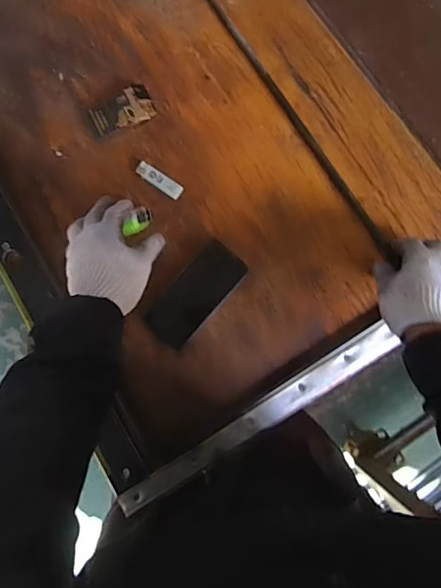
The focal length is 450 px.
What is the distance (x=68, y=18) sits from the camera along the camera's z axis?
26.25 inches

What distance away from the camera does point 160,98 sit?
674mm

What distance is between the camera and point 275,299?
2.231 feet

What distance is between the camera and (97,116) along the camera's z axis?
0.656 metres

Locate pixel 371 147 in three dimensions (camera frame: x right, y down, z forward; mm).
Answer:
(230, -233, 702)

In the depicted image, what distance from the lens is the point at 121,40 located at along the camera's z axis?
0.679 meters

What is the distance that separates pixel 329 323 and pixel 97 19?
0.609 metres

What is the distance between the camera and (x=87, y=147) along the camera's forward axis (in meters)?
0.666

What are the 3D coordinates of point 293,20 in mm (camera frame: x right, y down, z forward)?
(120, -452, 695)

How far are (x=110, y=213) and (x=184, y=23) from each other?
38.4cm

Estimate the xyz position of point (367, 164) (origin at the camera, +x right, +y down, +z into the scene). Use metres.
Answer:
(0.221, -0.205, 0.700)

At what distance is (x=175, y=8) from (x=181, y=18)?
0.022 metres

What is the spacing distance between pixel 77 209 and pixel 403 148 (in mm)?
509

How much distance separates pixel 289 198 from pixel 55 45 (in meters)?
0.455

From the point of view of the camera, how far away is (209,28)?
691mm

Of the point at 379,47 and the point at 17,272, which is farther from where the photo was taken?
the point at 379,47

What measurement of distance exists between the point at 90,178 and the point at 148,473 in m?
0.427

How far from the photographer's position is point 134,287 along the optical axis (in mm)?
516

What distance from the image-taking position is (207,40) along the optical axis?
691mm
